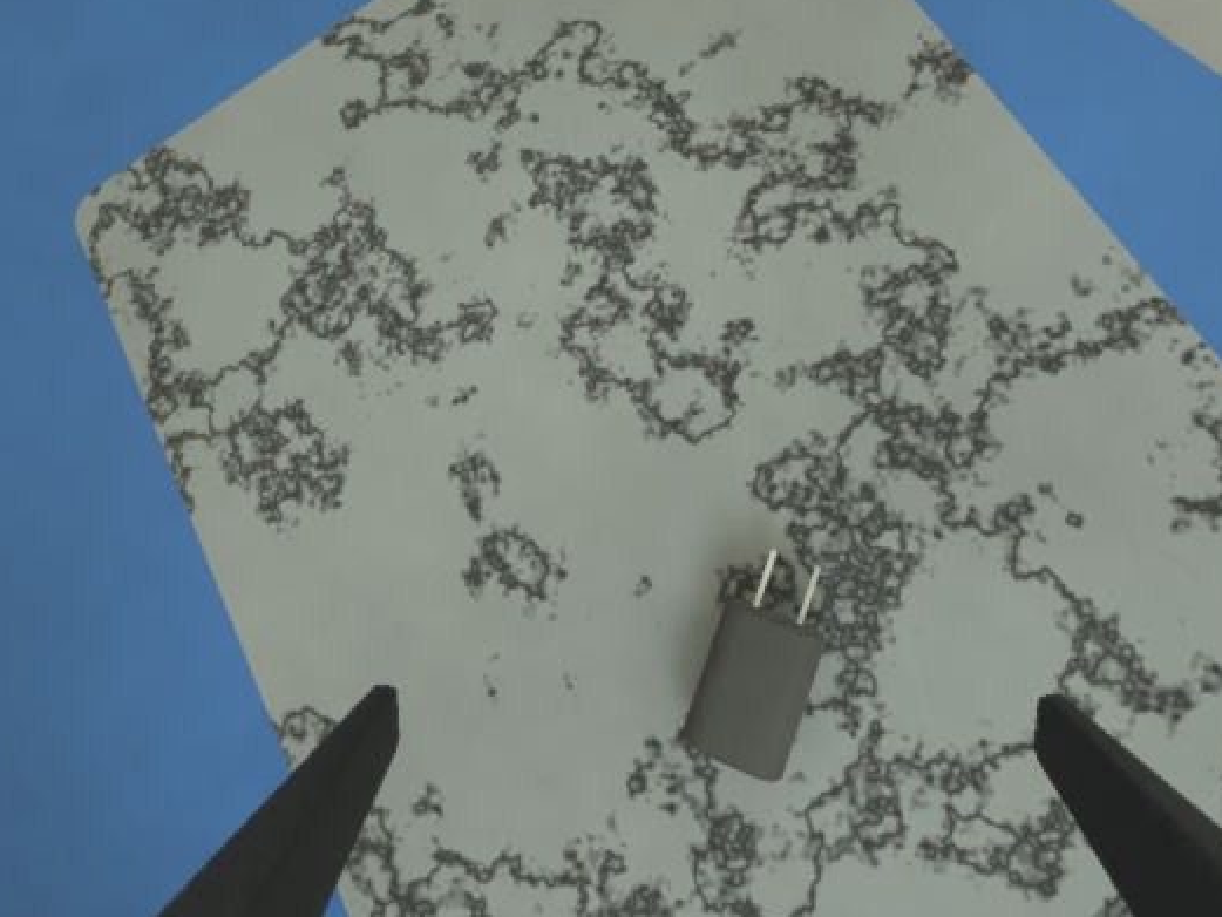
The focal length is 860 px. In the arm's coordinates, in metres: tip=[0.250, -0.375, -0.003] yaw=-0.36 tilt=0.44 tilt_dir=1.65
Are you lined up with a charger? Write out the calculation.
Charger: at (754, 685)
Where the gripper would land: (758, 659)
Error right in the image ≈ -0.002 m
Error up in the image ≈ -0.007 m
Image right, in the arm's axes = (cos(yaw), sin(yaw)) = (cos(-0.36), sin(-0.36)) = (0.936, -0.352)
Image up, in the arm's axes = (-sin(yaw), cos(yaw)) = (0.352, 0.936)
Move = error right × image right + error up × image up = -0.002 × (0.936, -0.352) + (-0.007) × (0.352, 0.936) = (-0.004, -0.006) m
New position = tip + move = (0.250, -0.375) + (-0.004, -0.006) = (0.246, -0.381) m
Length of the move = √((-0.004)² + (-0.006)²) = 0.007 m
Lined up (within 0.02 m)? 0.007 < 0.02, so yes
